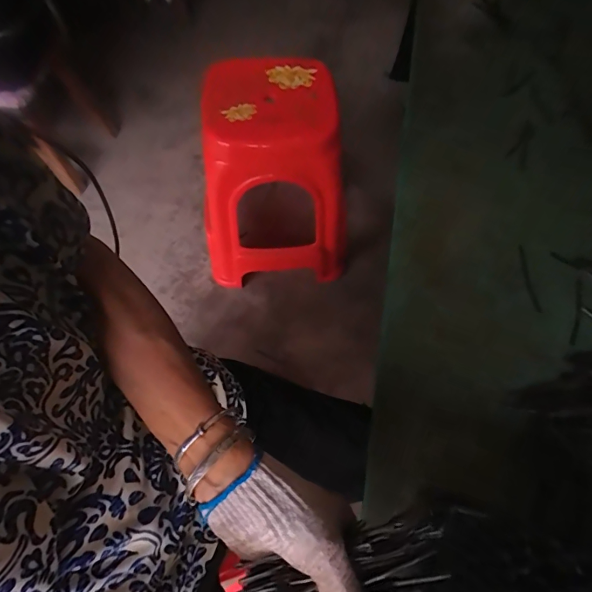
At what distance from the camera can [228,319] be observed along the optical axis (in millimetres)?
1140

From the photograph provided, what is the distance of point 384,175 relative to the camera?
1.18 metres

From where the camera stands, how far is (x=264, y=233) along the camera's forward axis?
1.30 meters

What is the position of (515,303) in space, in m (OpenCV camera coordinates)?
(0.260, 0.009, 0.490)

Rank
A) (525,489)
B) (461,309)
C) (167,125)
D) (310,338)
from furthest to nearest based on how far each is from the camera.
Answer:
(167,125) > (310,338) > (461,309) > (525,489)

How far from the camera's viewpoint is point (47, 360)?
26.2cm

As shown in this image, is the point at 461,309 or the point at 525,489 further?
the point at 461,309

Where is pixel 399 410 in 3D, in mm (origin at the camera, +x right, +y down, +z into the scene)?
(116, 127, 461)

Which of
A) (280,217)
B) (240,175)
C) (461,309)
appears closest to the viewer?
(461,309)

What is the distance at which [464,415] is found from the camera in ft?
1.45

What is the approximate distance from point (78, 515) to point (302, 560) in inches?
6.55

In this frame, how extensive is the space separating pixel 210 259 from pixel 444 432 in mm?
890

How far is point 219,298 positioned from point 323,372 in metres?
0.36

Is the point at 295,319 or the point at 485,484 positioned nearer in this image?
the point at 485,484

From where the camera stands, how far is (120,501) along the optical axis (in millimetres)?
325

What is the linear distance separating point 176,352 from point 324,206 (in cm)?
68.5

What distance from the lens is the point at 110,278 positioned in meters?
0.34

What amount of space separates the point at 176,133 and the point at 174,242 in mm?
471

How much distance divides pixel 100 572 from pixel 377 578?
0.20m

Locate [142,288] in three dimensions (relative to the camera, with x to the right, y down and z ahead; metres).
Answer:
(-0.132, -0.006, 0.354)

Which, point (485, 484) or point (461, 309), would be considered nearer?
point (485, 484)

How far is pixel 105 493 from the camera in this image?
316 millimetres

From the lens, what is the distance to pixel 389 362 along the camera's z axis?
0.47 meters
